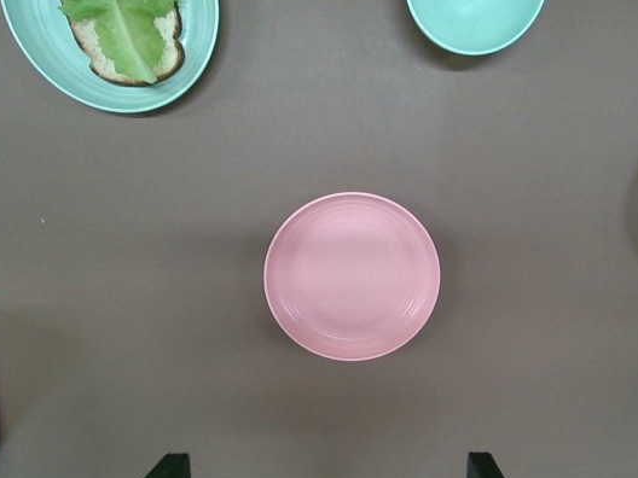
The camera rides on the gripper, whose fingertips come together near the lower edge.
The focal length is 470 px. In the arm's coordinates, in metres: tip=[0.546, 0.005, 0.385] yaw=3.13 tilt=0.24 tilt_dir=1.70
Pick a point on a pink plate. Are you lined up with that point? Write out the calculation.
Pink plate: at (352, 264)
Spot straight below the gripper: (339, 231)
Offset right in the picture ≈ 0.013 m
Offset up in the picture ≈ -0.041 m
Picture right, in the arm's axes = (cos(yaw), sin(yaw)) = (cos(3.13), sin(3.13)) = (-1.000, 0.012)
Picture up, in the arm's axes = (-sin(yaw), cos(yaw)) = (-0.012, -1.000)
Move = offset right × picture right + offset up × picture up = 0.013 × (-1.000, 0.012) + (-0.041) × (-0.012, -1.000) = (-0.013, 0.041) m
Target = tip + move = (0.546, 0.005) + (-0.013, 0.041) = (0.533, 0.046) m
Distance to move = √((-0.013)² + 0.041²) = 0.043 m
Lined up (within 0.02 m)? 0.043 ≥ 0.02, so no
